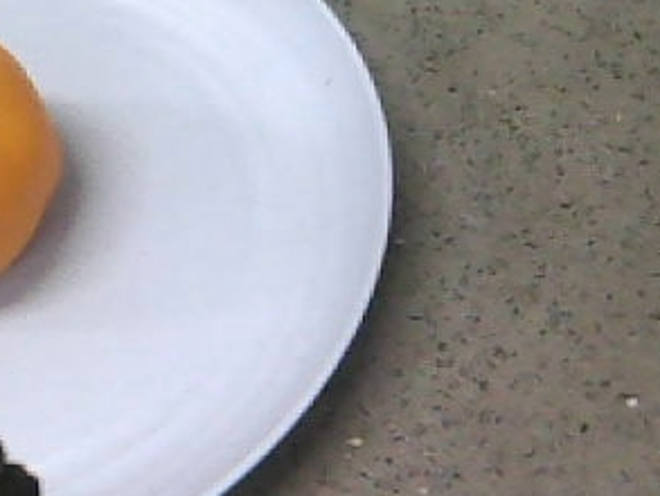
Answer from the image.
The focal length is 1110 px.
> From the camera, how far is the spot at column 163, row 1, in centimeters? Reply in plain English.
Relative to the camera, the spot at column 163, row 1 sits at a depth of 33.9 centimeters.
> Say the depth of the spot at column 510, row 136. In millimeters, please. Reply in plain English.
The camera sees the spot at column 510, row 136 at a depth of 332 millimeters.
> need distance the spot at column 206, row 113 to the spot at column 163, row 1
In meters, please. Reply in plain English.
The spot at column 206, row 113 and the spot at column 163, row 1 sit about 0.040 meters from each other.
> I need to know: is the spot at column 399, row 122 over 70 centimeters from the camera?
No
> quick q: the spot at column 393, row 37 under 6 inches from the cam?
No
